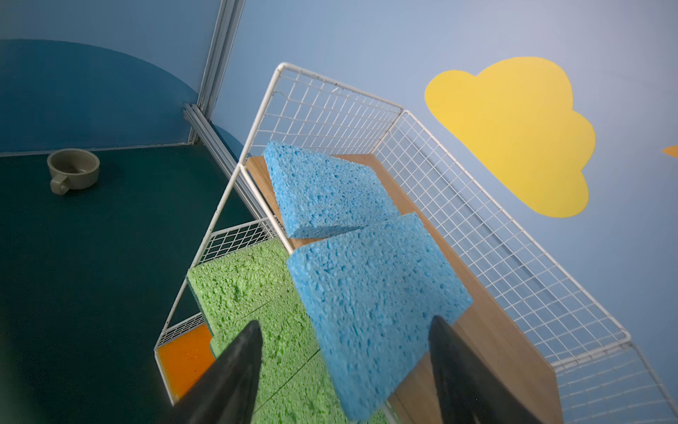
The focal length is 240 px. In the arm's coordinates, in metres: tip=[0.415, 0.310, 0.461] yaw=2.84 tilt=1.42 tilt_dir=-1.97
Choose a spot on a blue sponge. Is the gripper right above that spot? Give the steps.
Blue sponge: pixel (375, 294)
Going straight down, the gripper lands: below the picture
Gap right in the picture ≈ 0.034 m
Gap up in the picture ≈ 0.033 m
Picture right, in the arm's axes = (cos(yaw), sin(yaw)) = (cos(2.84), sin(2.84)) = (-0.955, 0.297)
Picture up, in the arm's axes = (-sin(yaw), cos(yaw)) = (-0.297, -0.955)
Move = gap right · picture right + gap up · picture up = 0.034 · (-0.955, 0.297) + 0.033 · (-0.297, -0.955) = (-0.042, -0.021) m
New position = tip + move = (0.415, 0.310) + (-0.042, -0.021) = (0.373, 0.289) m
Length of the move = √((-0.042)² + (-0.021)²) = 0.047 m
Lined up (within 0.02 m)? 0.047 ≥ 0.02, so no
